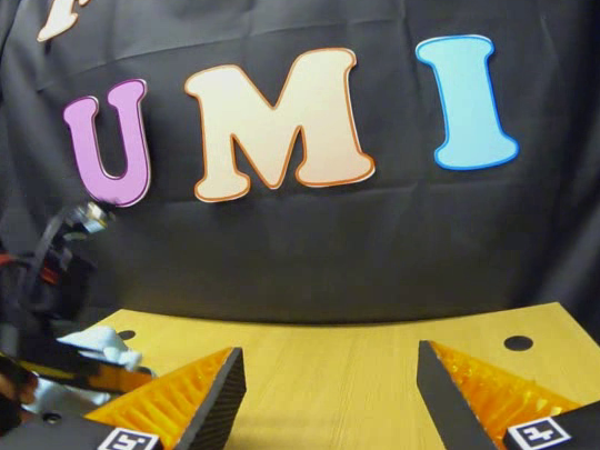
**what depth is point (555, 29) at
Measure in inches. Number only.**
20.1

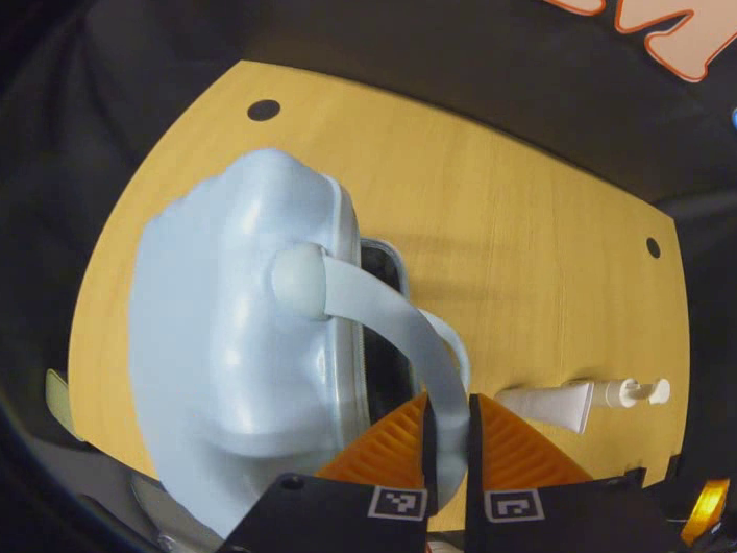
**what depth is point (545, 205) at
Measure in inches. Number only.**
19.2

